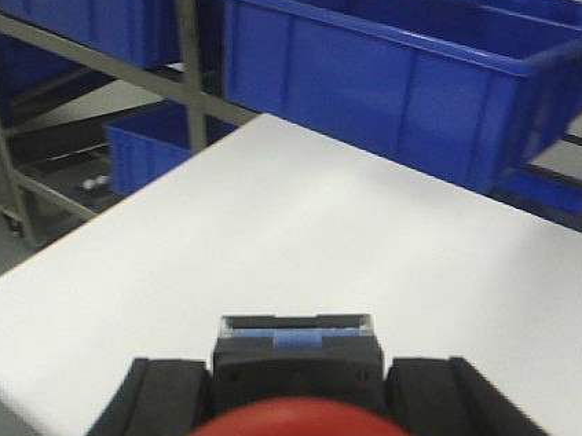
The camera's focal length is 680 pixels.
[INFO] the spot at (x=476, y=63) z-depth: 0.781 meters.
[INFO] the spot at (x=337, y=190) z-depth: 0.768 meters.
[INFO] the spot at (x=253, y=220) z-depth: 0.728 meters.
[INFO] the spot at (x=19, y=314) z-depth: 0.619 meters.
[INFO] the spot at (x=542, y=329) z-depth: 0.601 meters.
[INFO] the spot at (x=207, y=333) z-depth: 0.596 meters.
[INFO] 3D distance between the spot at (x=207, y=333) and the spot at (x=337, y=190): 0.251 meters.
